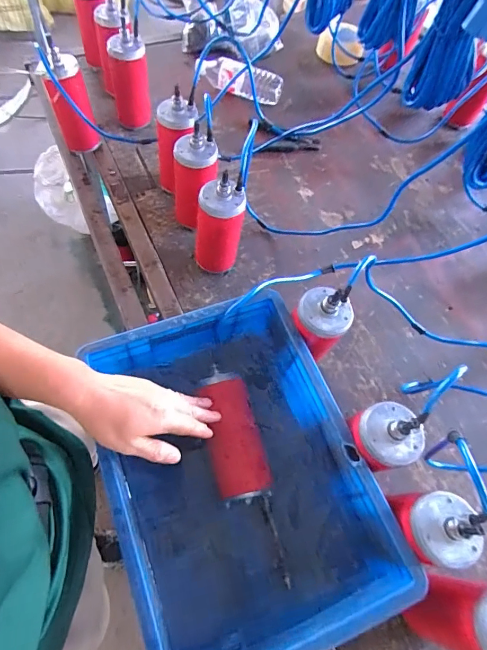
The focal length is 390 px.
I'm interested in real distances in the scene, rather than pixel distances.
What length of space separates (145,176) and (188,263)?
240mm

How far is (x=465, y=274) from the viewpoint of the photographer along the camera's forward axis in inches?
31.50

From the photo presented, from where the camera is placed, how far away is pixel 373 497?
46.3cm

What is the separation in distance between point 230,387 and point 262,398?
0.048 m

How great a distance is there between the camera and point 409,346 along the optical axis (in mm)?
723

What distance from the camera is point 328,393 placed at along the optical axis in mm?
522

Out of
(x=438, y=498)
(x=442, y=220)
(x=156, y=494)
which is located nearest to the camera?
(x=438, y=498)

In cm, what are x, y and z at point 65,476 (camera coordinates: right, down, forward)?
(-20.3, 17.1, 42.6)

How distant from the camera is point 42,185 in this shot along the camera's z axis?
137.7 centimetres

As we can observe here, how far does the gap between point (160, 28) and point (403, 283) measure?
0.886m

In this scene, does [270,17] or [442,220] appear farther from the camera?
[270,17]

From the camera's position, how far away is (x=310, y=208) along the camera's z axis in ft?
2.793

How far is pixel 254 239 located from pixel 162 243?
185 mm

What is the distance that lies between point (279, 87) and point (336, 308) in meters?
0.686

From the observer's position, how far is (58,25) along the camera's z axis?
2141 mm

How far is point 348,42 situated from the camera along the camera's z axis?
105.6 centimetres

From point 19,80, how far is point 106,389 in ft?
5.767

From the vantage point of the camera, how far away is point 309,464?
0.516 meters

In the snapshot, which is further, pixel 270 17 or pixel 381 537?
pixel 270 17

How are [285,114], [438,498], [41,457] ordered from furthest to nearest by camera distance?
1. [285,114]
2. [438,498]
3. [41,457]

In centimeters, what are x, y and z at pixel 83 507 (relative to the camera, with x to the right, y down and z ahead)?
(-19.7, 22.3, 46.2)

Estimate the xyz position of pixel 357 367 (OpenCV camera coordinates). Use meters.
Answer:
(0.193, 0.072, 0.690)

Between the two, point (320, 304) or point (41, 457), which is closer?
point (41, 457)
